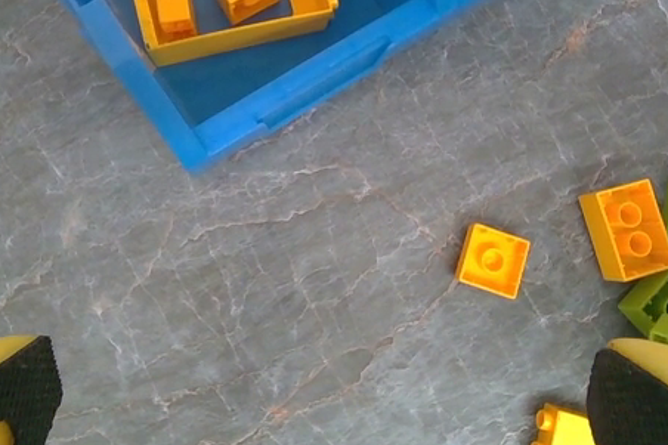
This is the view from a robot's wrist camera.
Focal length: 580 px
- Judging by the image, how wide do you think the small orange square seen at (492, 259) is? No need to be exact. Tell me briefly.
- Around 0.03 metres, I'd say.
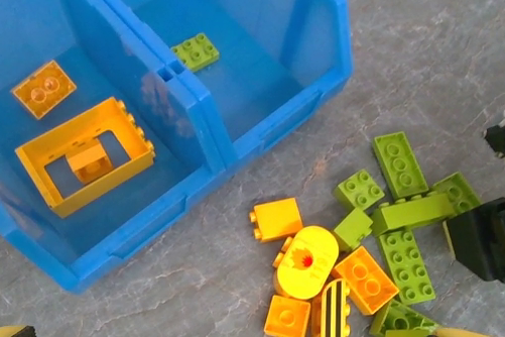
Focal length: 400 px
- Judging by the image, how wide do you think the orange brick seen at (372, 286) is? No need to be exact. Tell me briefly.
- Around 0.05 metres, I'd say.
